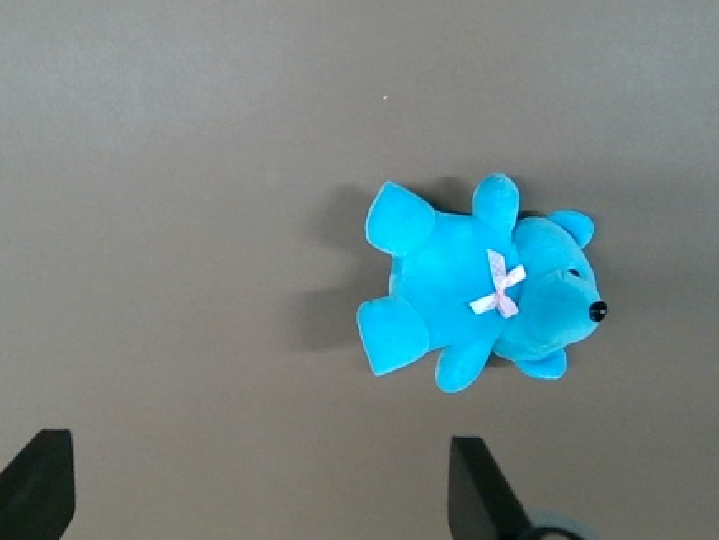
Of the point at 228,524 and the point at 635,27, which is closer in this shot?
the point at 635,27

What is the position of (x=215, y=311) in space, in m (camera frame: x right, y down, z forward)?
(-0.129, 0.037, 0.564)

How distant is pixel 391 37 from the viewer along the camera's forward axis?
51.5 centimetres

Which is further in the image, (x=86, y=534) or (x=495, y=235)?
(x=86, y=534)

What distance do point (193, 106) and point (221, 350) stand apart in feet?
0.71

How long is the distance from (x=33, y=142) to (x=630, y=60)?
0.50 metres

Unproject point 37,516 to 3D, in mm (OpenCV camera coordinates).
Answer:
(-63, 48, 122)

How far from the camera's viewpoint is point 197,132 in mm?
527

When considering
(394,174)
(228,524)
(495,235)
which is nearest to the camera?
(495,235)

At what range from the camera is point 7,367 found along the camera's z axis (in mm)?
570

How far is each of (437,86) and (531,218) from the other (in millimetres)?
134

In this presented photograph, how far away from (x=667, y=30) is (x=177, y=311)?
0.47 meters

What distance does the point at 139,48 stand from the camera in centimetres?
50.8

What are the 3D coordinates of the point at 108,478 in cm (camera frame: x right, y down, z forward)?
(-23.9, 19.7, 59.8)

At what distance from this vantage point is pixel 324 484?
605 millimetres

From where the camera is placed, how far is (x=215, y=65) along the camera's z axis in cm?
51.4

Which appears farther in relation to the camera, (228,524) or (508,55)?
(228,524)

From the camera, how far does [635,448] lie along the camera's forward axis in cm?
60.3

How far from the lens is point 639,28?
520 mm

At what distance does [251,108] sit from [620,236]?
1.081 ft

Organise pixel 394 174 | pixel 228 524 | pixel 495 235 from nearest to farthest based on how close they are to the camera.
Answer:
pixel 495 235, pixel 394 174, pixel 228 524

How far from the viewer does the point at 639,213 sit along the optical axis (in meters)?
0.56

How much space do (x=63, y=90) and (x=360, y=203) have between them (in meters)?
0.27
